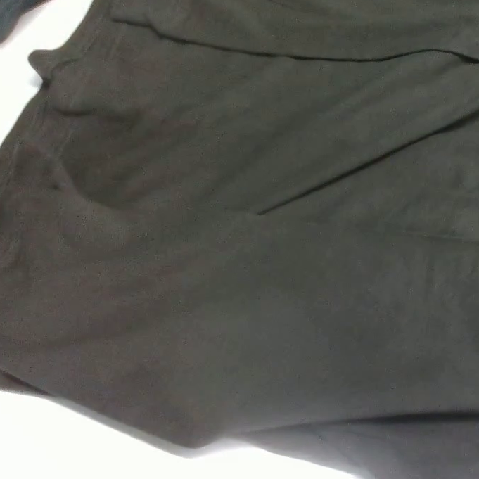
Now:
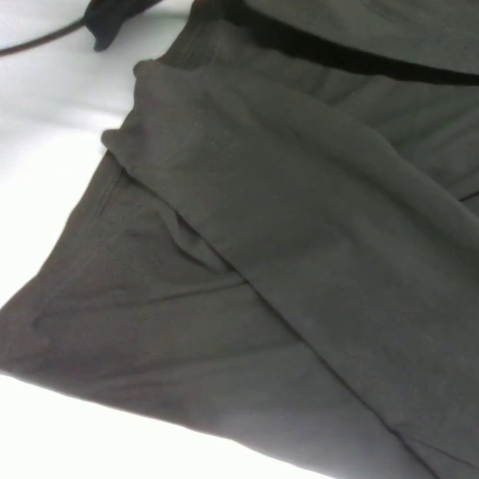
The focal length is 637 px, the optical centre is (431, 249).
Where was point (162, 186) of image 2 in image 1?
[61, 171]
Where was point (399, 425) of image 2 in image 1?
[308, 383]
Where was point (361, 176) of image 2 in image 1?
[265, 150]
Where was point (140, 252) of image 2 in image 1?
[39, 237]
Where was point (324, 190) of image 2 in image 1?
[228, 165]
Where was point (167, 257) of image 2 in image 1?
[67, 240]
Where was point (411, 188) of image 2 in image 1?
[314, 159]
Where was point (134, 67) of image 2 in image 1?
[32, 58]
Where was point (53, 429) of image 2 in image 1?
out of view
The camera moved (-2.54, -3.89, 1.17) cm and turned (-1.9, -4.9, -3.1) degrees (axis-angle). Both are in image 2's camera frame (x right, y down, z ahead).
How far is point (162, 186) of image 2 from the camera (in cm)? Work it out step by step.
Match in image 1: (61, 171)
Lens distortion: small
Without the rotation = (61, 171) rotated by (1.9, 4.9, 3.1) degrees = (134, 136)
Shift in y = 136 − 186 = -50 px
Pixels from centre = 136 − 249 = -113 px
Depth = (focal length × move down − pixels from centre × move ahead) / shift = (637 × (-3.89) − (-113) × 1.17) / (-50) = (-2477.93 − (-132.21)) / (-50) = -2345.72 / (-50) = 46.9 cm
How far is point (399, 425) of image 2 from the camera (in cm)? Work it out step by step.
Match in image 1: (308, 383)
Lens distortion: small
Without the rotation = (308, 383) rotated by (1.9, 4.9, 3.1) degrees = (358, 354)
Shift in y = 354 − 425 = -71 px
Pixels from centre = 354 − 249 = 105 px
Depth = (focal length × move down − pixels from centre × move ahead) / shift = (637 × (-3.89) − 105 × 1.17) / (-71) = (-2477.93 − 122.85) / (-71) = -2600.78 / (-71) = 36.6 cm
